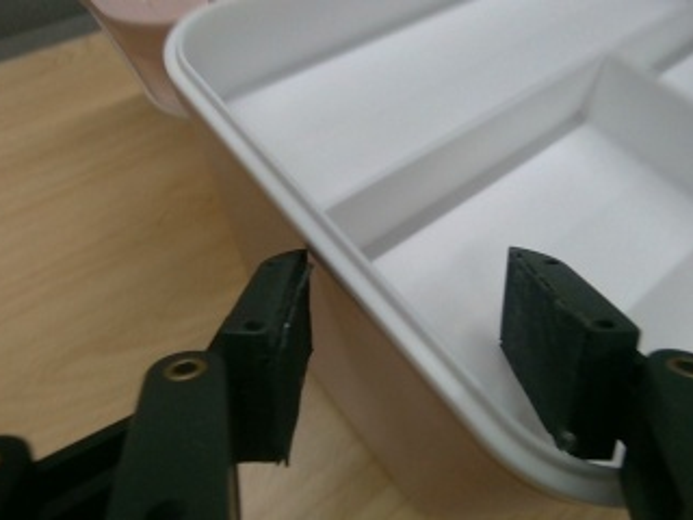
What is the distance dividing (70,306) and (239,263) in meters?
0.081

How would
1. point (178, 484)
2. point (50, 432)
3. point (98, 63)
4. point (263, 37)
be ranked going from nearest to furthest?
point (178, 484)
point (263, 37)
point (50, 432)
point (98, 63)

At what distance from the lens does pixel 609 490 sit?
2.59 inches

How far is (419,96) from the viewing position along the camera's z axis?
16.2cm

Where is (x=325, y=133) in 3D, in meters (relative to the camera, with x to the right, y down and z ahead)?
(-0.006, -0.040, 0.148)

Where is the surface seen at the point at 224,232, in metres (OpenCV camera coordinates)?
(-0.065, -0.014, 0.252)

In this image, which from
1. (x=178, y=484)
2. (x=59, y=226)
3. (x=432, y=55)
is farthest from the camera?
(x=59, y=226)

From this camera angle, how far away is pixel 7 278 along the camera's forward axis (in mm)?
234

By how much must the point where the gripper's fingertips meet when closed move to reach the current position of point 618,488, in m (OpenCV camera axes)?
(0.026, 0.026, -0.047)

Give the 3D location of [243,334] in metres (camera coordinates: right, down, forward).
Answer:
(-0.015, 0.011, 0.069)

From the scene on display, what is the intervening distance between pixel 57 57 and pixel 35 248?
164 millimetres

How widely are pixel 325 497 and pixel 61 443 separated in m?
0.110

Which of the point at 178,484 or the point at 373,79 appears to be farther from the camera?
the point at 373,79

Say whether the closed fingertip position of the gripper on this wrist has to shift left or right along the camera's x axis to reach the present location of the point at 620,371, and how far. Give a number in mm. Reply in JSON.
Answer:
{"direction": "right", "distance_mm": 27}

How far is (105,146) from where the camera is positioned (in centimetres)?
28.4

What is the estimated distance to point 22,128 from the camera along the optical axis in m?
0.290

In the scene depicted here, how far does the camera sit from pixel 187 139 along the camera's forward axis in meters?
0.288

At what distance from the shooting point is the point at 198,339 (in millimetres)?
220

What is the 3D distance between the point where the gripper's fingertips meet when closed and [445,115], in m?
0.074

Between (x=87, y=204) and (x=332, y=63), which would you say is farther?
(x=87, y=204)

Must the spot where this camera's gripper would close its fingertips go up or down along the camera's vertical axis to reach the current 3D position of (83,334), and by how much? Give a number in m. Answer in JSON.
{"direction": "down", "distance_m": 0.027}

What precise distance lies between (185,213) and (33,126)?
0.401ft

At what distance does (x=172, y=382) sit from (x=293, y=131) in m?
0.104

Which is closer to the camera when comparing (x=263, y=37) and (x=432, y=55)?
(x=263, y=37)

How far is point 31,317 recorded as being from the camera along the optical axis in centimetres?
22.3

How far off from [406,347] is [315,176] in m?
0.074

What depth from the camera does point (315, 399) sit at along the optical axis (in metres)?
0.204
